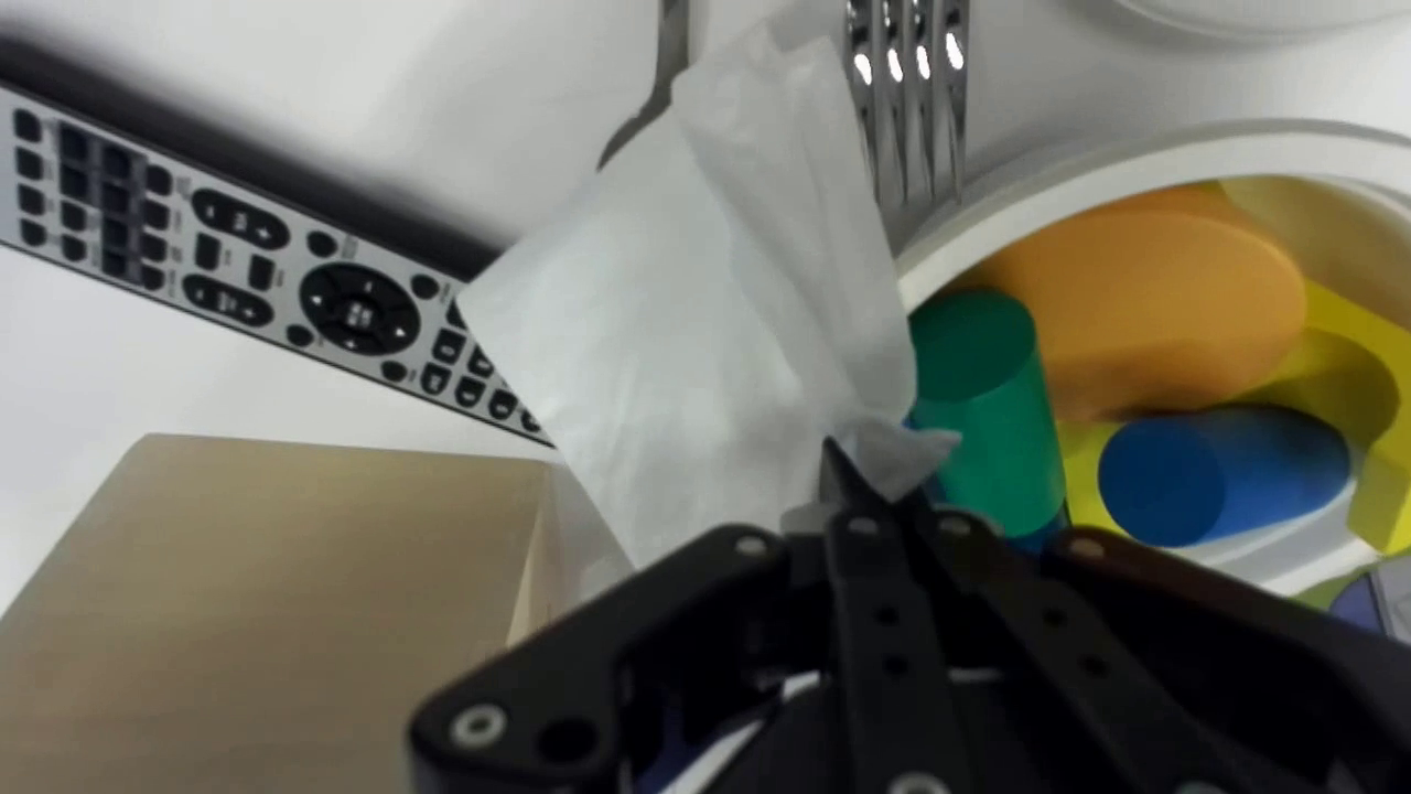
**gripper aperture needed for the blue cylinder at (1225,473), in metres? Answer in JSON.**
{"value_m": 0.03}

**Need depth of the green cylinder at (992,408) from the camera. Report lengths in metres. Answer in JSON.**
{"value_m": 0.17}

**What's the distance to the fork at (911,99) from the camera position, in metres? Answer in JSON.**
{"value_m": 0.18}

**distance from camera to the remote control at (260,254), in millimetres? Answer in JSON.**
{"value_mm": 191}

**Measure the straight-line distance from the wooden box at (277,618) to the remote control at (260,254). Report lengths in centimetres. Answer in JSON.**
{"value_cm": 10}

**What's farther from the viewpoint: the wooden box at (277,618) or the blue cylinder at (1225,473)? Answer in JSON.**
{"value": "wooden box"}

